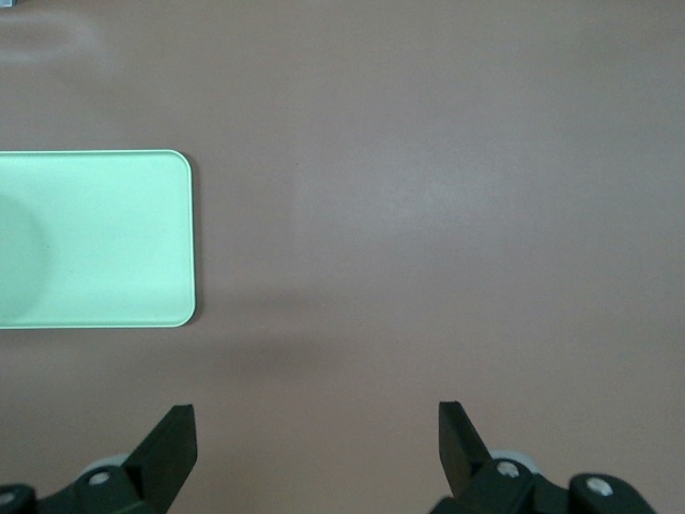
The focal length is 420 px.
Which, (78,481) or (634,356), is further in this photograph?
(634,356)

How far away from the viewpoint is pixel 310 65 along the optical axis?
2.018 ft

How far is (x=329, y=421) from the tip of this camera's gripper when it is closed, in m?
0.523

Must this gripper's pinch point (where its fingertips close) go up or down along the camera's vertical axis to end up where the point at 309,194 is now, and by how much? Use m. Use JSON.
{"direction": "up", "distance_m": 0.157}

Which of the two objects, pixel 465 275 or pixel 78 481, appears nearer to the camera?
pixel 78 481

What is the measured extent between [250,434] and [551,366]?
48.3 cm

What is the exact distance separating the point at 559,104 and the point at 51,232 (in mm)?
794

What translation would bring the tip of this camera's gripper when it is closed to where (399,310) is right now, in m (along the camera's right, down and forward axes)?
(0.095, 0.019, 0.474)

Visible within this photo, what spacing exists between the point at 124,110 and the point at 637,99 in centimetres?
77.2

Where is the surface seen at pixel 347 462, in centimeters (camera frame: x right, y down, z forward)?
(0.3, 32.2, 65.2)

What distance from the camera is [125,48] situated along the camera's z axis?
0.614 metres

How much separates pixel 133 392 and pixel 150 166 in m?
0.353

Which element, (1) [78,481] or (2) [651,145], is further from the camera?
(2) [651,145]

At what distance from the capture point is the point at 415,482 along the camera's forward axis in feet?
2.145

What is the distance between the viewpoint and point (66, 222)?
2.057 feet

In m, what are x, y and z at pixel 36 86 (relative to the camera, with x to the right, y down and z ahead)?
(-0.464, -0.260, 0.618)

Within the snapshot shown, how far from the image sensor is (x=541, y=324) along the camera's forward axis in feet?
2.093

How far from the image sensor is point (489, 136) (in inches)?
24.44

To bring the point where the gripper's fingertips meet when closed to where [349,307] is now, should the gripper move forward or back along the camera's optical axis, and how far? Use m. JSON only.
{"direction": "forward", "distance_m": 0.474}

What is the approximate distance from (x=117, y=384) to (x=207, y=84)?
485 millimetres

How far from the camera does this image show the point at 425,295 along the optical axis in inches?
25.03

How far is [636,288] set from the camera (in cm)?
63.4

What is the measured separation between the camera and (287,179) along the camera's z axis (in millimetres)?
626

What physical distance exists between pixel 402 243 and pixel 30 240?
0.570 meters

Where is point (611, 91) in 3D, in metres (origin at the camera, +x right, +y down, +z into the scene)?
(0.400, -0.251, 0.616)
